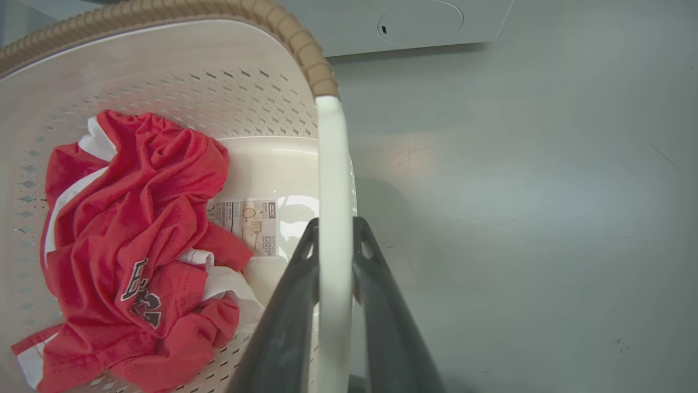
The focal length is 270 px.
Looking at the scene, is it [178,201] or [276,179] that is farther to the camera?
[276,179]

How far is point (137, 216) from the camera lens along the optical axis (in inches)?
6.97

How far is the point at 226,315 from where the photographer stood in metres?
0.193

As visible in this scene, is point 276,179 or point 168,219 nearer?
point 168,219

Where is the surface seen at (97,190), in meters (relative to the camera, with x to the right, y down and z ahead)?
(-0.177, -0.019, 0.186)

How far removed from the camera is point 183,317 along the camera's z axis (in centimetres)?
17.0

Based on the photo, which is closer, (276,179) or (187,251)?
(187,251)

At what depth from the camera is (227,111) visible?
20.5 cm

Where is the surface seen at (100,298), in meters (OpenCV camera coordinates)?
(-0.158, 0.051, 0.166)

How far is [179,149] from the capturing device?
19.6 cm

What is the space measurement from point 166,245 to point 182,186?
1.77 inches

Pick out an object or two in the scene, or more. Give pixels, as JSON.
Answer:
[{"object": "grey floor", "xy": [546, 218]}, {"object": "small printed label", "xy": [248, 224]}]

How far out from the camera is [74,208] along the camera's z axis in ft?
0.605

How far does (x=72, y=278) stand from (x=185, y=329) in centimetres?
8.2

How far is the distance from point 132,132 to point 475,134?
305 mm

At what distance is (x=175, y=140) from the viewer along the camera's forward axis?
0.193m

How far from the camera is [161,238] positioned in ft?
0.578
